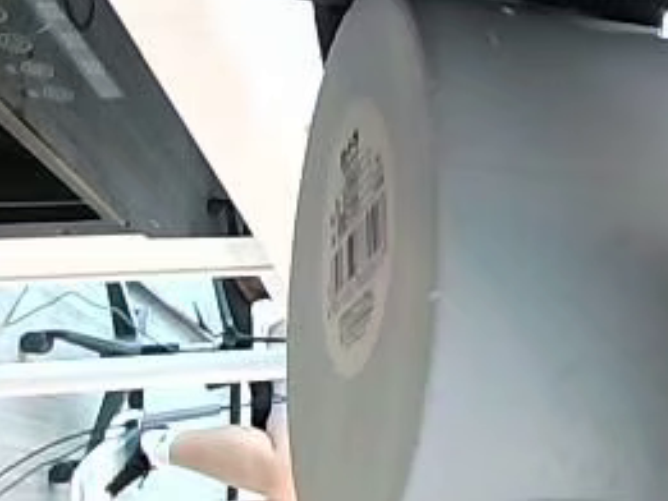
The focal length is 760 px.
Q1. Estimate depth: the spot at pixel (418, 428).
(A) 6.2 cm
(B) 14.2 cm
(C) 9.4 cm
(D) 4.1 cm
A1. A

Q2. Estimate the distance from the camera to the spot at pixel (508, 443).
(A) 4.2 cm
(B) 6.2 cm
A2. B

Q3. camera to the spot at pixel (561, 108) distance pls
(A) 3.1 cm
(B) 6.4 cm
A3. B

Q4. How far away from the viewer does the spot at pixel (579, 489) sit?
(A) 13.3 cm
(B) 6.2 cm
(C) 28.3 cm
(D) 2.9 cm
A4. B

